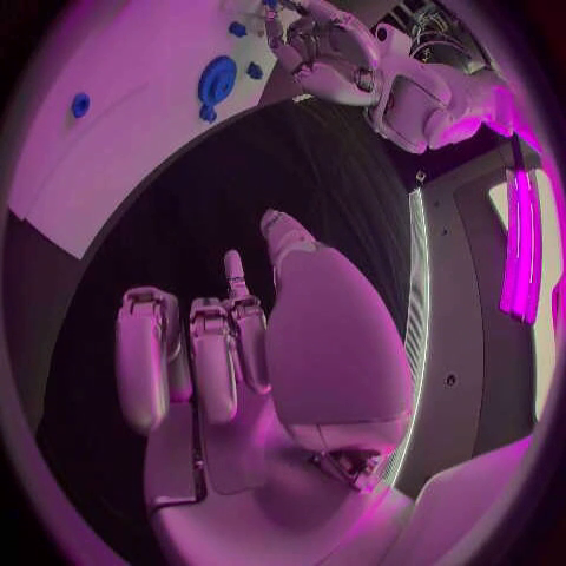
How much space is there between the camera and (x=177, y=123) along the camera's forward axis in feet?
0.467
